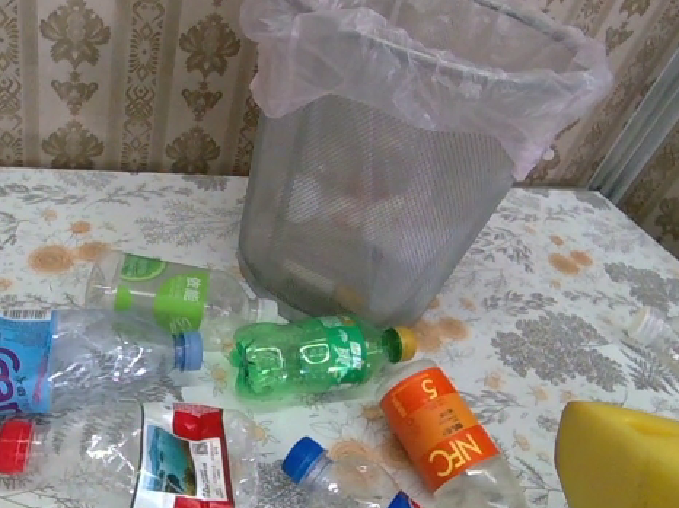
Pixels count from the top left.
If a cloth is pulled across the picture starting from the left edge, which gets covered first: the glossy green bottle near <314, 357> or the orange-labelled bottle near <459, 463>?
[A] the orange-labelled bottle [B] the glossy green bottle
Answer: B
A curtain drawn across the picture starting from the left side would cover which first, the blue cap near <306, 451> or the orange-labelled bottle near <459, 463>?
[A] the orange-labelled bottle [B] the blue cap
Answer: B
